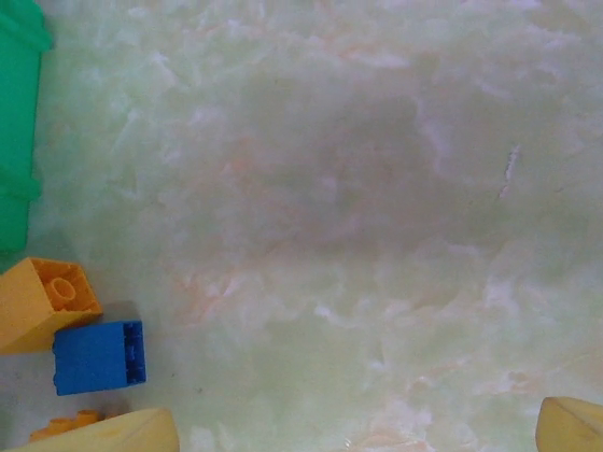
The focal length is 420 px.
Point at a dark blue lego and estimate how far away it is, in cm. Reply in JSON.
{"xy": [99, 357], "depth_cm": 20.1}
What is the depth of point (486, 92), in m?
0.201
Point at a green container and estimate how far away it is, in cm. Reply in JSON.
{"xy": [25, 38], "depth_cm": 23.1}
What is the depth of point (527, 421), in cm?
18.1
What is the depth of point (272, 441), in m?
0.198
